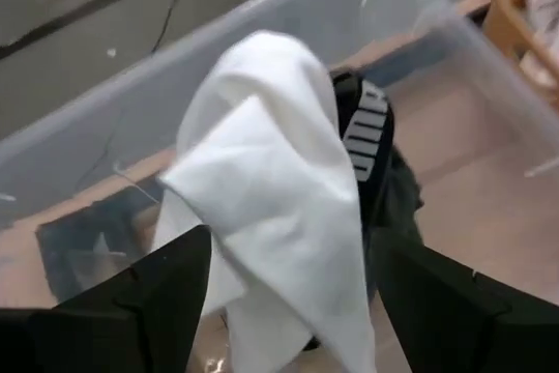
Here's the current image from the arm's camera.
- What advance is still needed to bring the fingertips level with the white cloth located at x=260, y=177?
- 19 mm
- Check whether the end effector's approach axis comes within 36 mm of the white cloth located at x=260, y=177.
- Yes
